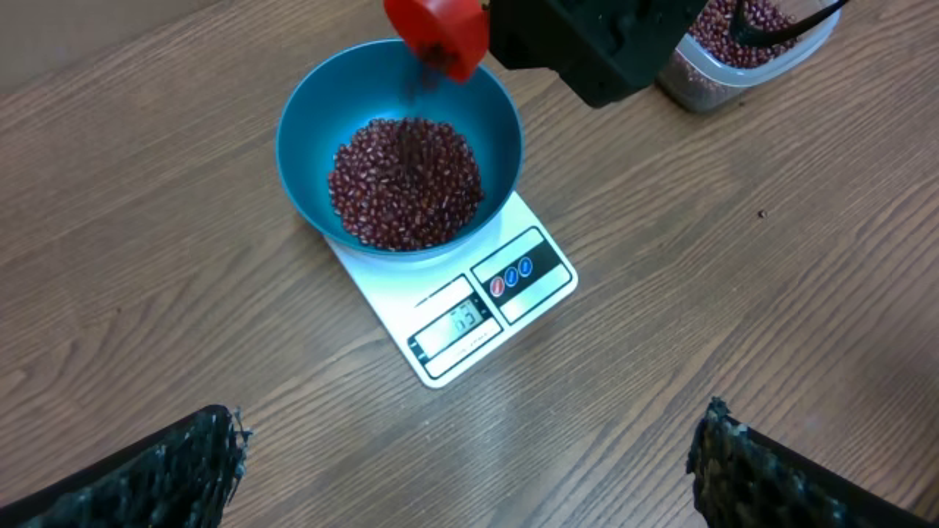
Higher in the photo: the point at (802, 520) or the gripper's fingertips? the gripper's fingertips
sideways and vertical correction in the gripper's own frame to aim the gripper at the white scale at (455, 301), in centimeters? left by 1.2 / down by 11.8
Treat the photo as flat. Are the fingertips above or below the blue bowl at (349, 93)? below
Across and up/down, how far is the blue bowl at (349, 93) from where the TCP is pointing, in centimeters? left by 9.4 / up by 3.1
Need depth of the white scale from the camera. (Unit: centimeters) 37.5
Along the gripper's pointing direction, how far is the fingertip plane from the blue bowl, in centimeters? 31.6
